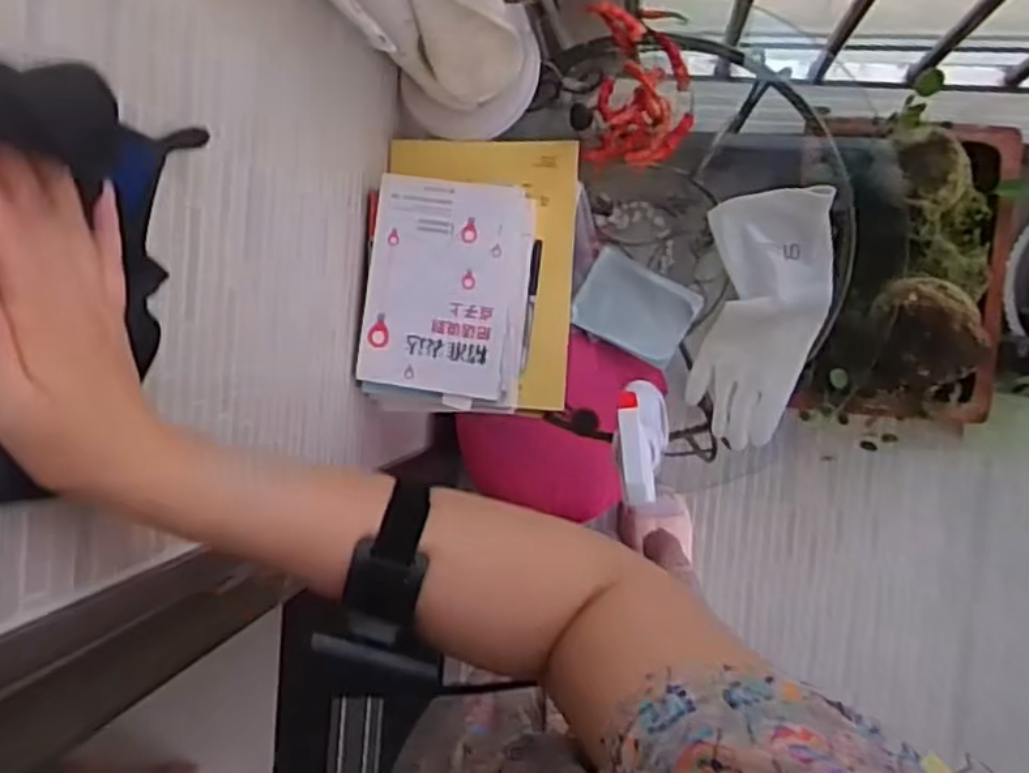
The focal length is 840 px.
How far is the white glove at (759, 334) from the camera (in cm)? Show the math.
Opposite edges: (778, 189), (743, 450)
Real size ≈ 27.3 cm
Size in the image = sqrt((778 - 743)^2 + (450 - 189)^2) = 263 px
Depth = focal length * real size / size in the image = 840 * 27.3 / 263 = 87.2 cm
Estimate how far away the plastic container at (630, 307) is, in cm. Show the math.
Opposite edges: (584, 280), (685, 336)
Real size ≈ 15.6 cm
Size in the image = sqrt((685 - 584)^2 + (336 - 280)^2) = 115 px
Depth = focal length * real size / size in the image = 840 * 15.6 / 115 = 113.9 cm
